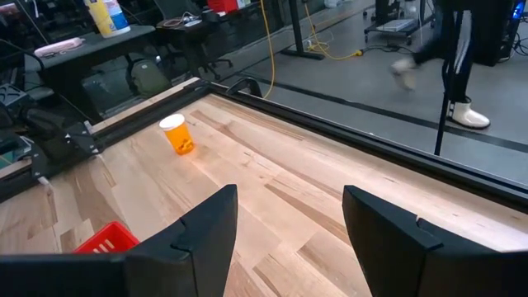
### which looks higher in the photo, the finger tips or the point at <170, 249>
The finger tips.

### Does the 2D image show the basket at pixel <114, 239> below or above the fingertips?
Below.

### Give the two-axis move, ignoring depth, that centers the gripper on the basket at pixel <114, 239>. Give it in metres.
Left by 0.194 m, down by 0.155 m.

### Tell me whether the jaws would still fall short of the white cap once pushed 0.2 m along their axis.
Yep.

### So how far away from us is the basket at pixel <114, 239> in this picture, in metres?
Approximately 0.313 m.

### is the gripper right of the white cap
Yep.

